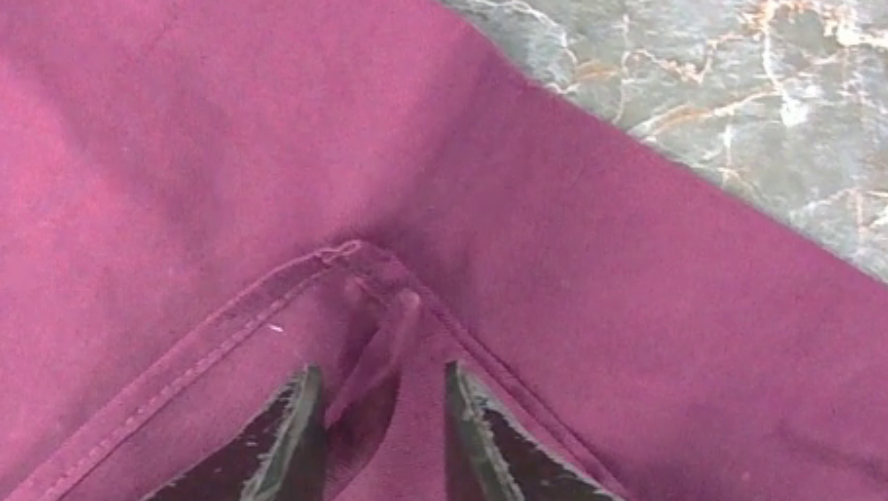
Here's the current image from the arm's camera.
Gripper pointing at the cloth at column 65, row 154 with under 4.2 centimetres of offset from its axis? no
Along the approach axis only, how far from the fingertips to the cloth at column 65, row 154? Give it in cm. 4.8
